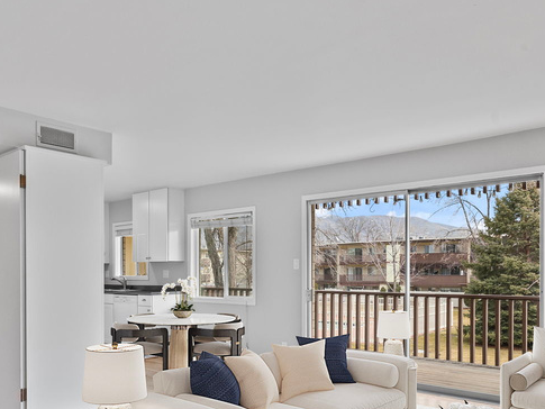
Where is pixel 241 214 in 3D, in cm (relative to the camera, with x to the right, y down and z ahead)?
(-44, 16, 699)

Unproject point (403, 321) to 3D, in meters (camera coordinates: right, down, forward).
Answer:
(1.11, 1.02, 4.42)

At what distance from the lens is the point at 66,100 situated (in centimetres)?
376

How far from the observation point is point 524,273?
639cm

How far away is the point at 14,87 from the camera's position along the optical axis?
136 inches

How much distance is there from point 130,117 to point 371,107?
1.86m

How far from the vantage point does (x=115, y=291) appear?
7932 millimetres

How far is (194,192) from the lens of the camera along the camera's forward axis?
762 centimetres

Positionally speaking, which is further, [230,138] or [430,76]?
[230,138]

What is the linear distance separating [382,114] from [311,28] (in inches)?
63.4

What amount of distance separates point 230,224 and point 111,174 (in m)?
1.69

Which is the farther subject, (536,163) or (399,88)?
(536,163)

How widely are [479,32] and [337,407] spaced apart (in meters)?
2.20

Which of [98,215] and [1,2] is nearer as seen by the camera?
[1,2]

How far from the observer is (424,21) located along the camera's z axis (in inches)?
109

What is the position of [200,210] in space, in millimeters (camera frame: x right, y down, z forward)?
(-1058, 116, 7492)

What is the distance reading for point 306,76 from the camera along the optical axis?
345 cm

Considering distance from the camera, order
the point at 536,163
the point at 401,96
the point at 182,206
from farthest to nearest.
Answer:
the point at 182,206
the point at 536,163
the point at 401,96

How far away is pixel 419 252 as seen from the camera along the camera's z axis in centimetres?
648

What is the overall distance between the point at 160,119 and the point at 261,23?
1.79 meters

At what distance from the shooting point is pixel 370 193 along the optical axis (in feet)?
19.0

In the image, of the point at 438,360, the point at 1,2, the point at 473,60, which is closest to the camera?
the point at 1,2

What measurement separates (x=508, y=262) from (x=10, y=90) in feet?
18.5
